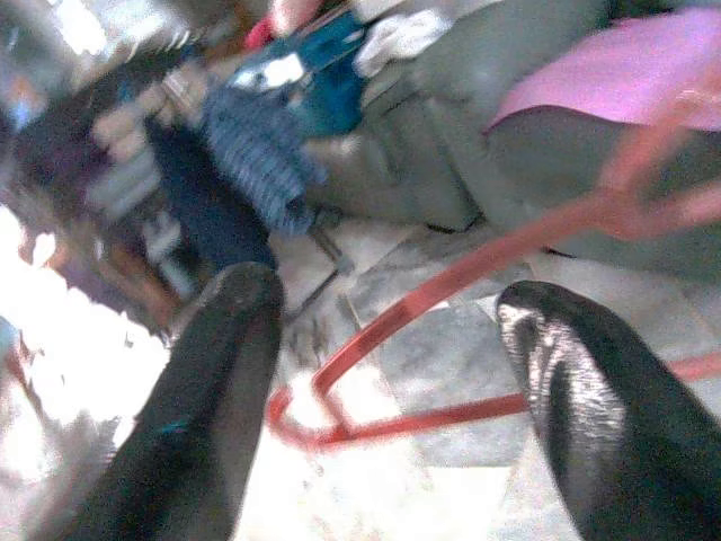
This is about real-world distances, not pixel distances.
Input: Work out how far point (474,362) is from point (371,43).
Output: about 78.6 cm
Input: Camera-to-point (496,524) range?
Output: about 77.6 cm
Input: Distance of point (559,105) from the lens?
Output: about 80.0 cm
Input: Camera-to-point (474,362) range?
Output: about 102.8 cm
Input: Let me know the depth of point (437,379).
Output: about 104.6 cm
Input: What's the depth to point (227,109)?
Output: about 88.1 cm
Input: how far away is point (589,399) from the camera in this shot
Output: about 6.7 cm
